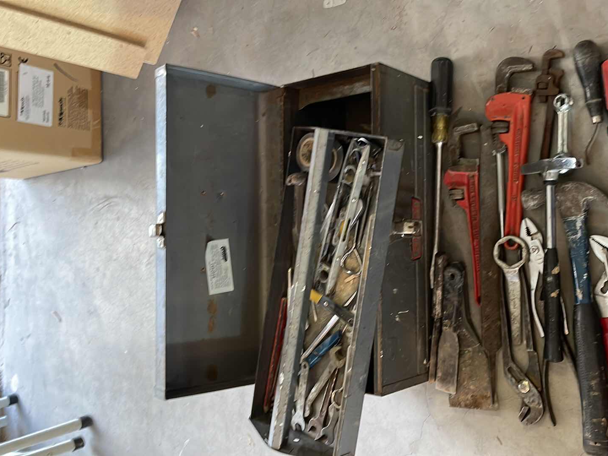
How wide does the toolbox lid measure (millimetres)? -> 167
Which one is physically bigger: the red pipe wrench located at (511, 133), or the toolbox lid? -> toolbox lid
